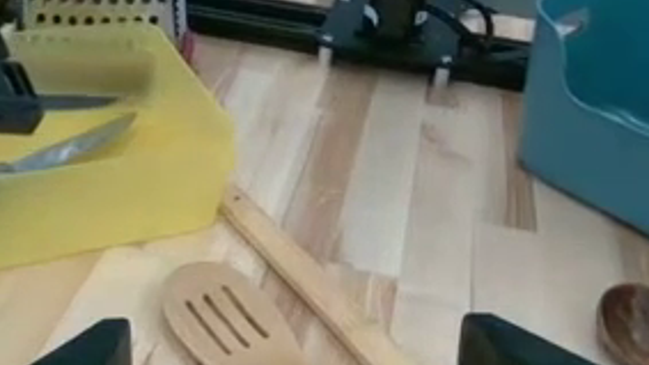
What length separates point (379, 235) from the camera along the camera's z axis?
1.640ft

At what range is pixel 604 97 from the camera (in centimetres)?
67.6

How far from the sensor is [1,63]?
373mm

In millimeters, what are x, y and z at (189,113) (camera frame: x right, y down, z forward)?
(-93, -46, 503)

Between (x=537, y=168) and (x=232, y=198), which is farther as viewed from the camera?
(x=537, y=168)

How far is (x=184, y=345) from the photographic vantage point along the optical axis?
0.39 m

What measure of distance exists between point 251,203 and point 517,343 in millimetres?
410

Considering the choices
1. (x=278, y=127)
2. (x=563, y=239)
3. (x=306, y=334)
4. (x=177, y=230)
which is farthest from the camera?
(x=278, y=127)

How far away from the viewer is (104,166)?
16.08 inches

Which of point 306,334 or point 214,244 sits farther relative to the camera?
point 214,244

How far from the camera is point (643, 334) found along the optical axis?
428 mm

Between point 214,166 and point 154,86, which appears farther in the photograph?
point 154,86

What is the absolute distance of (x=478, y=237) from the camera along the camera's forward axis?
0.51m

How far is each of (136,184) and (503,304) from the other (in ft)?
0.76

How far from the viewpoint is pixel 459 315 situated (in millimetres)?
447

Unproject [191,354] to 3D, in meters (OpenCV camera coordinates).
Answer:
(-0.071, 0.092, 0.387)

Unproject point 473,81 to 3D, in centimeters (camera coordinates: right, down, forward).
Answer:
(13.5, -9.2, 71.2)

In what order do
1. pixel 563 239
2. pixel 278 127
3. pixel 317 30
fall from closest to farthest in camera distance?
1. pixel 563 239
2. pixel 278 127
3. pixel 317 30

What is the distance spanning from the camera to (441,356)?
416 millimetres

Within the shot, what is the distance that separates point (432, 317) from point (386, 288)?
33 mm

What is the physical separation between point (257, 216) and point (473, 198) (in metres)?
0.16

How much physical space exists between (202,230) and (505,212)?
0.713 ft

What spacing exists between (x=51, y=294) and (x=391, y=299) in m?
0.20
